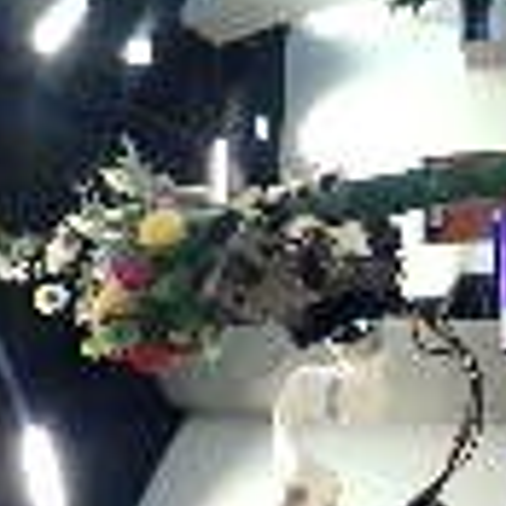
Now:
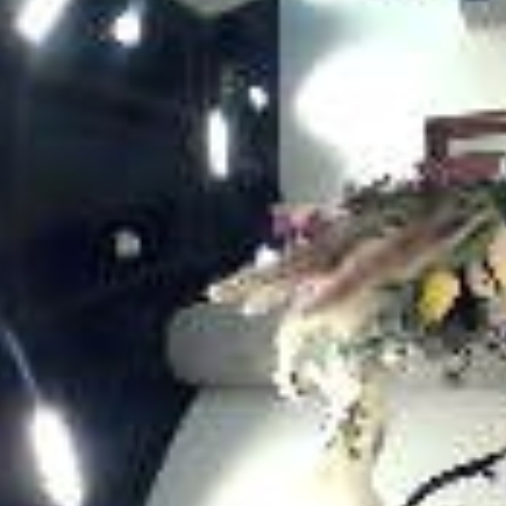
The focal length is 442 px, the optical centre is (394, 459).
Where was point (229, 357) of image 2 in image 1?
[221, 382]
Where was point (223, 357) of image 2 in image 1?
[215, 382]
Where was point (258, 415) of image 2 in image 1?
[249, 441]
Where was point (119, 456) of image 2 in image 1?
[105, 475]
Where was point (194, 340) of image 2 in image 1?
[187, 364]
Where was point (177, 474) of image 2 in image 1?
[165, 495]
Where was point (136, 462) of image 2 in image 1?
[123, 482]
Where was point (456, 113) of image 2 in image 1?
[451, 152]
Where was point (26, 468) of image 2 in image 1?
[13, 482]
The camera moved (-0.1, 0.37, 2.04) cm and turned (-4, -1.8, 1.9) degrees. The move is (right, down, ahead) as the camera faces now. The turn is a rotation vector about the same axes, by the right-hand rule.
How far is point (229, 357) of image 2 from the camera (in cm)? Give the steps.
In image 1: (221, 382)
Lens distortion: too large to triangulate
Estimated depth ≈ 296.8 cm
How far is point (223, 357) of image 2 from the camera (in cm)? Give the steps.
In image 1: (215, 382)
Lens distortion: too large to triangulate
Estimated depth ≈ 298.9 cm
